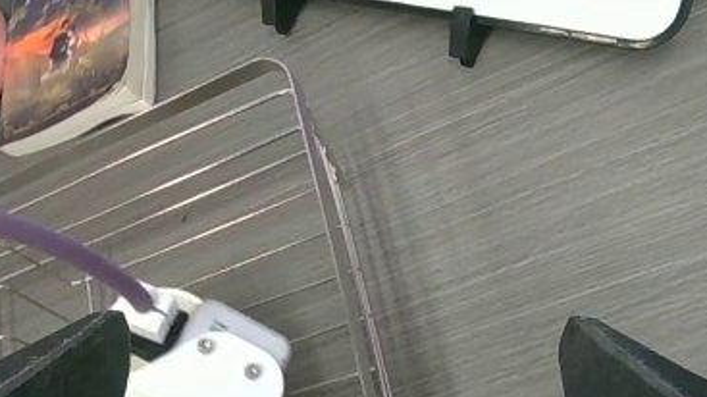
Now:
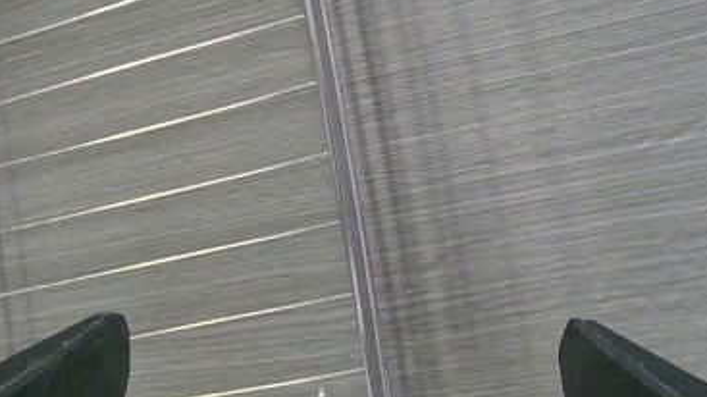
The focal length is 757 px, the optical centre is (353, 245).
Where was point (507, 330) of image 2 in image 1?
out of view
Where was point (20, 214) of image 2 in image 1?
hidden
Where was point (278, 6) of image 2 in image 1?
[257, 218]
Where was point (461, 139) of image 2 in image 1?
[383, 286]
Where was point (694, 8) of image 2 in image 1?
[519, 177]
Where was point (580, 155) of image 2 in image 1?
[462, 284]
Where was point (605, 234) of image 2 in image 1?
[486, 334]
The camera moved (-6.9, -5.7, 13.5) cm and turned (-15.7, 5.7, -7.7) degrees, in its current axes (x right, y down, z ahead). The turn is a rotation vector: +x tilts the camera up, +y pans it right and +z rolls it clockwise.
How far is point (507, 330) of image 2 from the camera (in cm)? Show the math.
Same point in image 1: out of view, so can't triangulate
Depth ≈ 31.2 cm
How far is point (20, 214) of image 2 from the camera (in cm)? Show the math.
Same point in image 1: hidden, so can't triangulate
Depth ≈ 37.6 cm
